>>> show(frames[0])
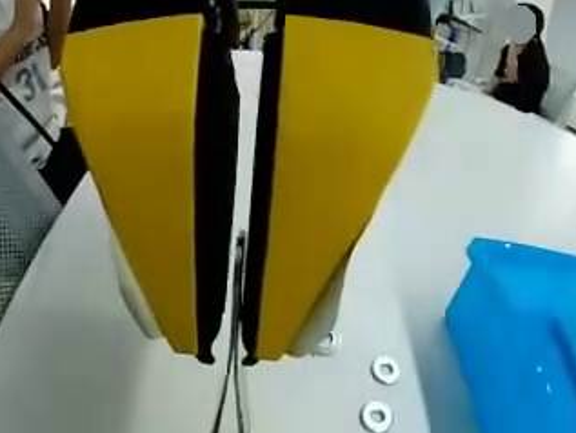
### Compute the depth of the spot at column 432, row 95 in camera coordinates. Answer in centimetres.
65.2 centimeters

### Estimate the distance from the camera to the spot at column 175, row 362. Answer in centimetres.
16.3 centimeters

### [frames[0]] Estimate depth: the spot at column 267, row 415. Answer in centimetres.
14.9 centimeters

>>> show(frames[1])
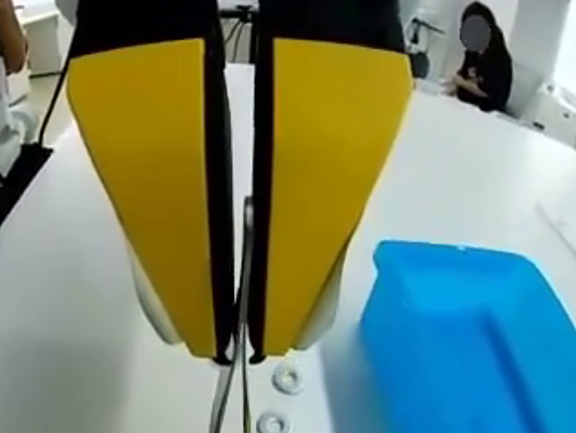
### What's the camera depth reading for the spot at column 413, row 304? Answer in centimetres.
15.8 centimeters

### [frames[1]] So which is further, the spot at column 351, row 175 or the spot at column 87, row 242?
The spot at column 87, row 242

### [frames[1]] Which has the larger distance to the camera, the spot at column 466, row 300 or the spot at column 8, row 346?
The spot at column 466, row 300

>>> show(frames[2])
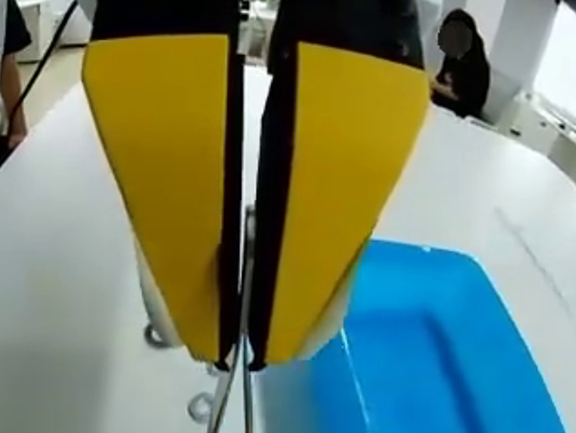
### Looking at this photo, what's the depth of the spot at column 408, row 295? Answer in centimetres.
24.1 centimeters

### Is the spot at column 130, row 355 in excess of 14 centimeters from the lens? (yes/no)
Yes

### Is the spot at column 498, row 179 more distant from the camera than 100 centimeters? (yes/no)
No

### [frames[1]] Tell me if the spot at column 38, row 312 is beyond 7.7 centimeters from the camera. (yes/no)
Yes

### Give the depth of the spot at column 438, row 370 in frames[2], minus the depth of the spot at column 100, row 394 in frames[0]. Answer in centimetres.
7.4 centimeters

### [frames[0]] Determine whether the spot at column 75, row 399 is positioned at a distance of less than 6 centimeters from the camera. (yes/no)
No

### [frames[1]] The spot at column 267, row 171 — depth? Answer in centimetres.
5.2 centimeters

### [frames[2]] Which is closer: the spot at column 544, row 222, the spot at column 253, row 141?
The spot at column 253, row 141

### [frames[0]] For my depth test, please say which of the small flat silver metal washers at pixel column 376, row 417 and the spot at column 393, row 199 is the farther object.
The spot at column 393, row 199

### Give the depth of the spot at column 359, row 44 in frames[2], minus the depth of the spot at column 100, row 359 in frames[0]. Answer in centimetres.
-10.3 centimeters

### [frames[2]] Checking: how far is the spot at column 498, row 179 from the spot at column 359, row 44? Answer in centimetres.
63.2 centimeters

